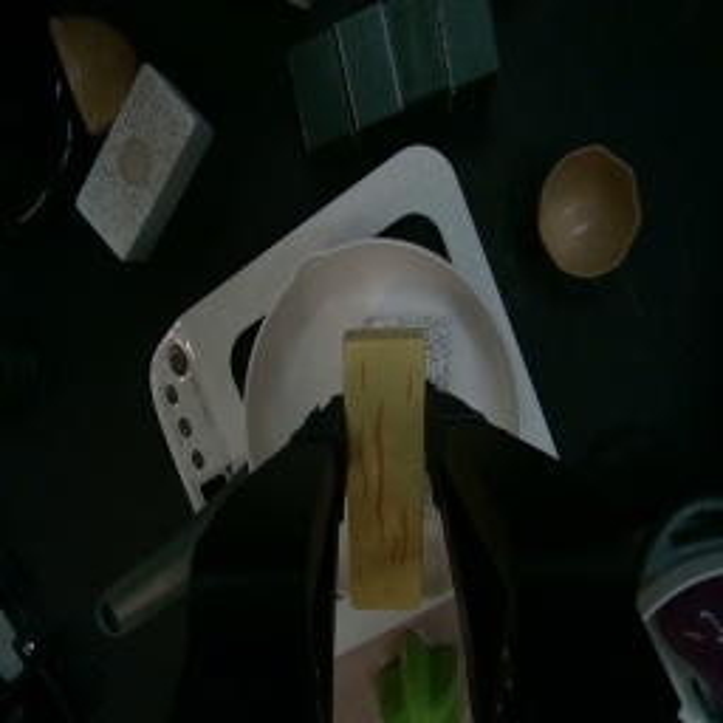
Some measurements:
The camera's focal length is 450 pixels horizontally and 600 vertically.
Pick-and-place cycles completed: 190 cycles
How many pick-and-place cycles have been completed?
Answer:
190 cycles
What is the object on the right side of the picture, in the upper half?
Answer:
A brown, shell-like cup
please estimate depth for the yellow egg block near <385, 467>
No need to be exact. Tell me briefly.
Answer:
13cm.
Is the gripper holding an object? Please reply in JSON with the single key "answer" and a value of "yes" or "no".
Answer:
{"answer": "yes"}
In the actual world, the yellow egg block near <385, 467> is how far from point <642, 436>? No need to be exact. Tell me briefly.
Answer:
Just about 17cm.
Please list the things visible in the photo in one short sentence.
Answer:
The photo shows a yellow block held by a black gripper, a light-coloured pan on a white stand, brown shell-like cups, a speckled block, a dark green block and a green leafy item.
